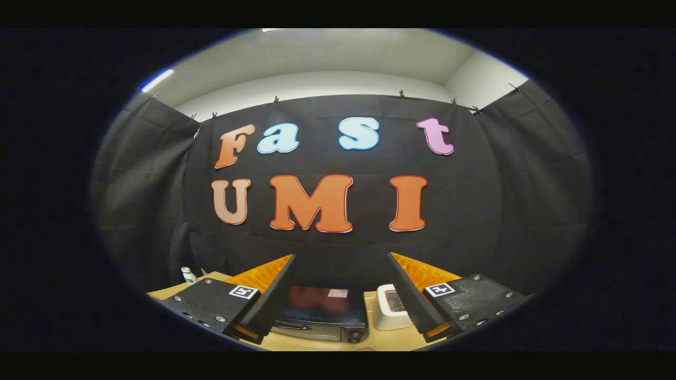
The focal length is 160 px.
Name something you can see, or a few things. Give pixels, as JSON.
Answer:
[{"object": "little green-and-white bottle", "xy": [188, 275]}, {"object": "wooden table", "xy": [296, 342]}, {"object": "small white container", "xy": [390, 313]}, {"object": "toaster oven", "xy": [322, 313]}]

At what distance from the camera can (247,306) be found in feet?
0.189

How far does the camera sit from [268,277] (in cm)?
9.8

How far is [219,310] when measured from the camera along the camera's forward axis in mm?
47

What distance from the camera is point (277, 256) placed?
631mm

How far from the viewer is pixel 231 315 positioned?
0.152ft

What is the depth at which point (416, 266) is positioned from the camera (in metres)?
0.085
